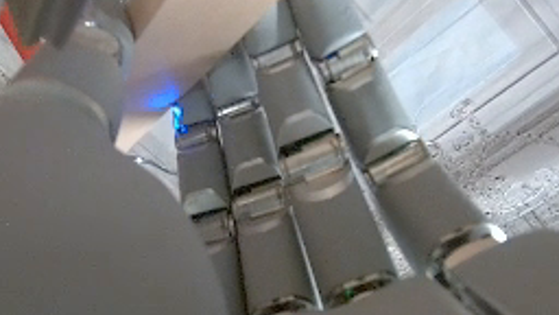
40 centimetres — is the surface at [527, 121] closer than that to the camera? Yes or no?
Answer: No.
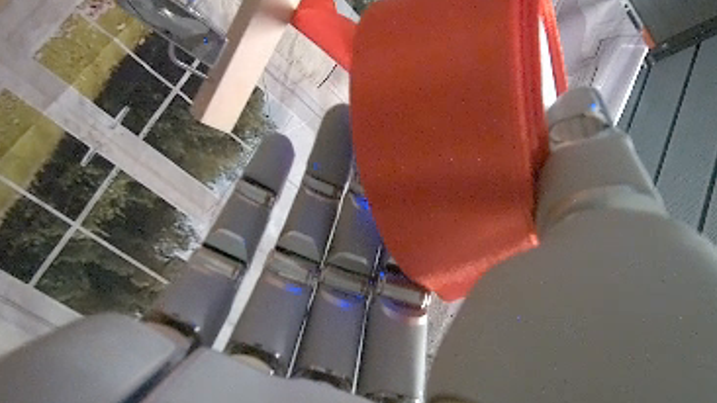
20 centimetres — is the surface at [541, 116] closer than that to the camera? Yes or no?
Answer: Yes.
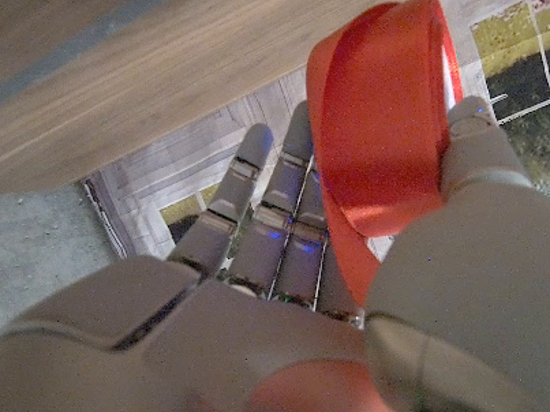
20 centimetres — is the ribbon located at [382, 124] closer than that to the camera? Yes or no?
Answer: Yes.
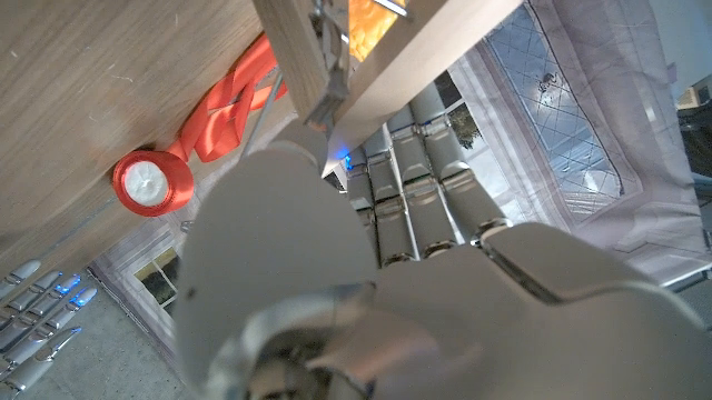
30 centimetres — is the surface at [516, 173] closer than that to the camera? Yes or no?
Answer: No.
